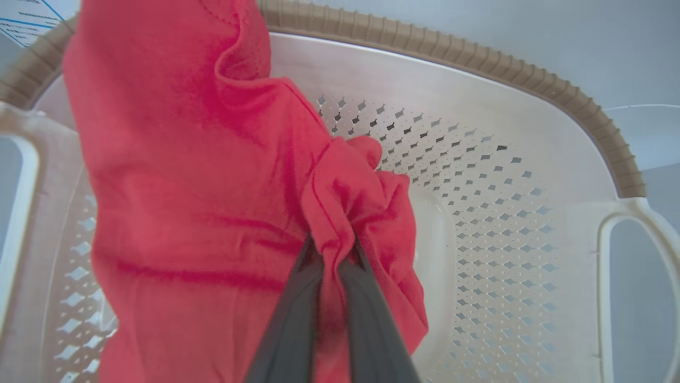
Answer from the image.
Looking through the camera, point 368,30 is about 11.5 cm away.
